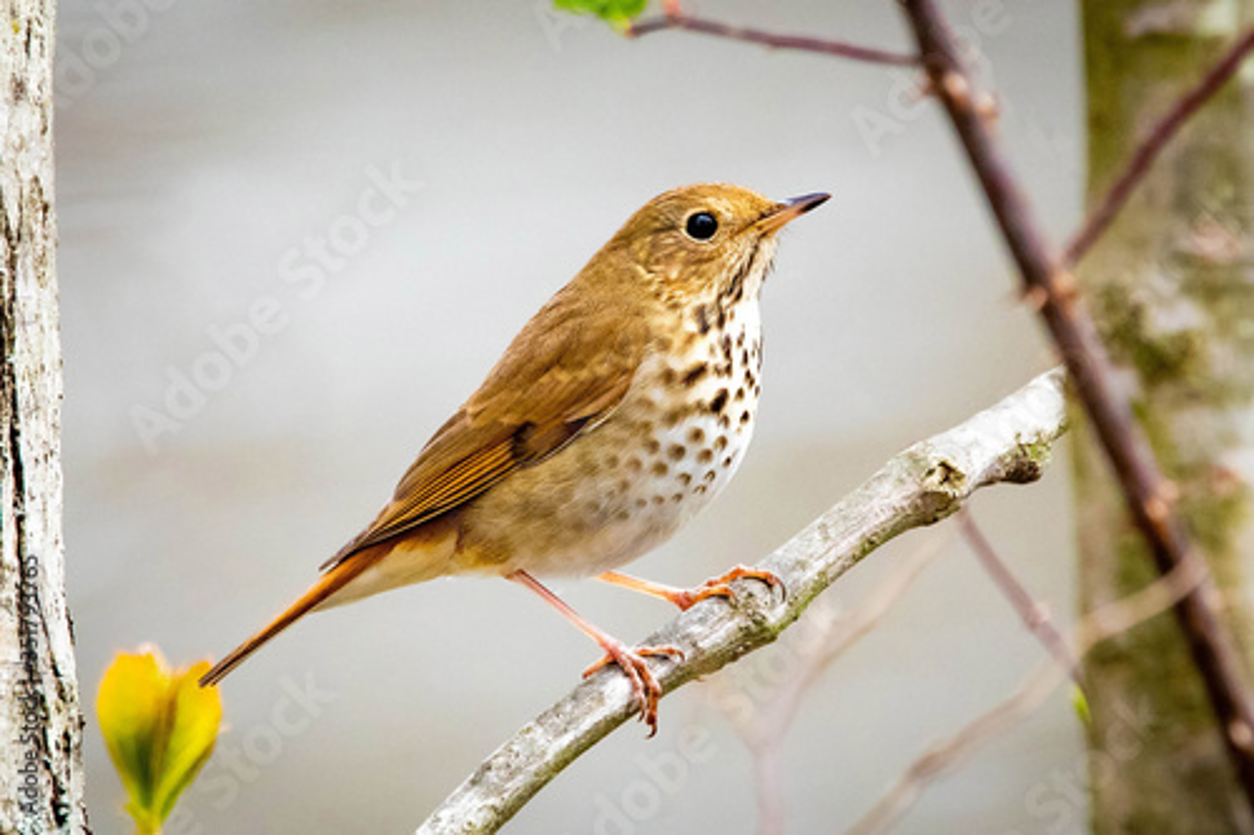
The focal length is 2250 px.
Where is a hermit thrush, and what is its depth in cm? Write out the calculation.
Location: (593, 427)
Edge pixels: (211, 683), (808, 196)
Span in pixels = sqrt((808 - 211)^2 + (683 - 196)^2) = 770 px
True span: about 19.1 cm
Depth = focal length * true span / span in pixels = 2250 * 19.1 / 770 = 55.8 cm
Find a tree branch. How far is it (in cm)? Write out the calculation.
Location: (761, 610)
Edge pixels: (420, 831), (1062, 389)
Span in pixels = sqrt((1062 - 420)^2 + (831 - 389)^2) = 779 px
True span: about 16.3 cm
Depth = focal length * true span / span in pixels = 2250 * 16.3 / 779 = 47.1 cm
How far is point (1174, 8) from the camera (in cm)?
32.4
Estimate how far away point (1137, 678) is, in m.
0.320
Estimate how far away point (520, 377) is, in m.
0.571
